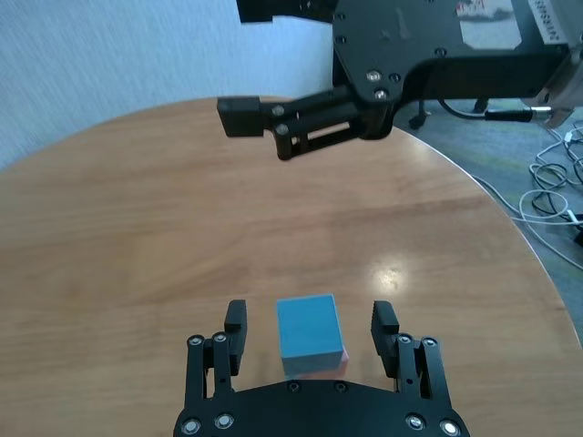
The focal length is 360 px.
**Question:** To pick up the top blue block, how wide is it across?
[A] 0.203 m [B] 0.029 m [C] 0.106 m [D] 0.056 m
**Answer:** B

**Question:** distance camera the top blue block
[A] 0.354 m [B] 0.175 m
**Answer:** B

